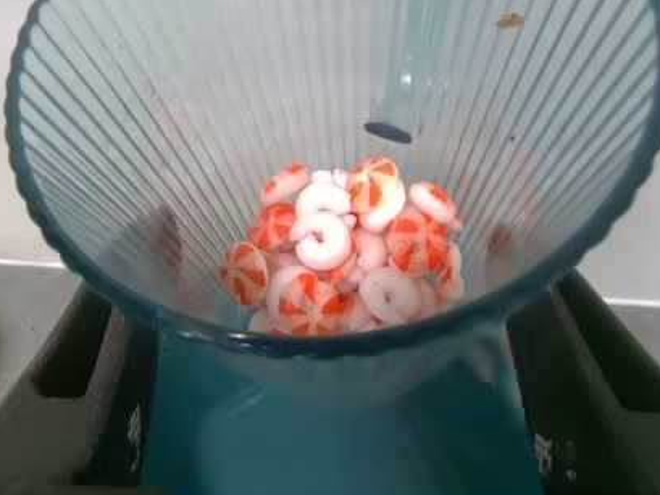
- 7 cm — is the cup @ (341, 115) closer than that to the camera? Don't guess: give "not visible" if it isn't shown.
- No
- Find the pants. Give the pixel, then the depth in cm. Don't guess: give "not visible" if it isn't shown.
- not visible
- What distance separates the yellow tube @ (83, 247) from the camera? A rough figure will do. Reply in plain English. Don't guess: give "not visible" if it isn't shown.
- not visible
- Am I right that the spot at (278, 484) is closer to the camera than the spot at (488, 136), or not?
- No
